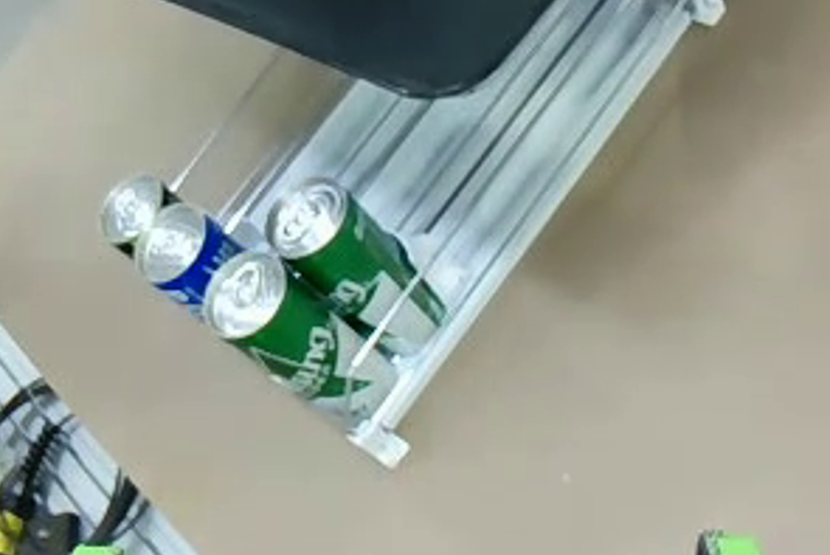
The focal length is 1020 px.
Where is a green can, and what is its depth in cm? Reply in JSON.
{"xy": [319, 226], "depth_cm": 53.0}
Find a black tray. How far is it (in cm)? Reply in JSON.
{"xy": [415, 1], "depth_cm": 52.8}
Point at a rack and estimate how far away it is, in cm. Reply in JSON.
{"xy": [471, 173], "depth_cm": 68.9}
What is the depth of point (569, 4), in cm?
73.0
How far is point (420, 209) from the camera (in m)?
0.689
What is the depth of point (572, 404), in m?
0.580
